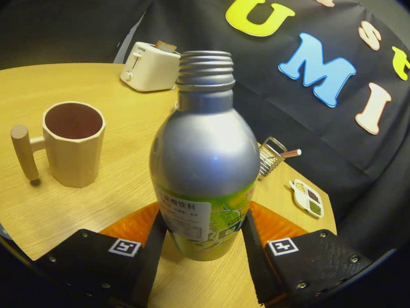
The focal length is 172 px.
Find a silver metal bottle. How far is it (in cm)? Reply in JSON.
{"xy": [205, 148], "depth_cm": 7.5}
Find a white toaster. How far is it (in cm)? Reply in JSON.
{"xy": [148, 66], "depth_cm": 47.4}
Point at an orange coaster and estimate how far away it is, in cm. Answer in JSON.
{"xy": [128, 225], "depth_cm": 9.3}
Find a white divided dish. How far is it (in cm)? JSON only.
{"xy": [308, 197], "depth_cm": 41.3}
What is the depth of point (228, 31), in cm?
67.6
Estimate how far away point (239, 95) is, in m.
0.74
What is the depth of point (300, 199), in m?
0.40
